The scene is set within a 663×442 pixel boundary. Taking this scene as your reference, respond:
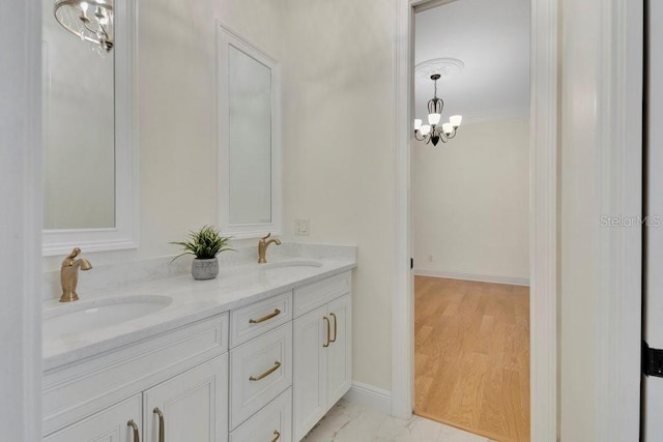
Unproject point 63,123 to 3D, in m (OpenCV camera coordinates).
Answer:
(-1.05, -0.38, 1.20)

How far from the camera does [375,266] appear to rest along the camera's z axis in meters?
1.88

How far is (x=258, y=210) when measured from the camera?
206 centimetres

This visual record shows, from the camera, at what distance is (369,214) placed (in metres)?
1.91

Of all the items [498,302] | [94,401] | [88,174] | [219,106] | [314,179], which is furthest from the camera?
[498,302]

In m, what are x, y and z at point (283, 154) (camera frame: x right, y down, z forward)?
(-0.35, -0.48, 2.22)

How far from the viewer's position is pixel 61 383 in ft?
2.33

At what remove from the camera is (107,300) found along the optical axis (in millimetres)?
1136

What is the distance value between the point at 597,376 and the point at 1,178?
1.20 meters

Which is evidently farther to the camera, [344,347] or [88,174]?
[344,347]

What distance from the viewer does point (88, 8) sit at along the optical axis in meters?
1.26

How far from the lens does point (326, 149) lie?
2053 mm

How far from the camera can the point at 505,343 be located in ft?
8.97

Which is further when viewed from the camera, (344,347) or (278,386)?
(344,347)

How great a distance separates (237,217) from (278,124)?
76cm

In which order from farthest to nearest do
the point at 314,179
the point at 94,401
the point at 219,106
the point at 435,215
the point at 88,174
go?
the point at 435,215 → the point at 314,179 → the point at 219,106 → the point at 88,174 → the point at 94,401

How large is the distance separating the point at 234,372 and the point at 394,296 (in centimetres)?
101

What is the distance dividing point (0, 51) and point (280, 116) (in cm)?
199

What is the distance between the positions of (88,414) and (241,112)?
1.66 metres

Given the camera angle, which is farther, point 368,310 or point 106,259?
point 368,310

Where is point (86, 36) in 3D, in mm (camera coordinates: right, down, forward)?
(-1005, -757, 1258)

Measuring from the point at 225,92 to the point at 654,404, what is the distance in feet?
6.88

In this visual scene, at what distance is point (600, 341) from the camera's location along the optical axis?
2.52 feet
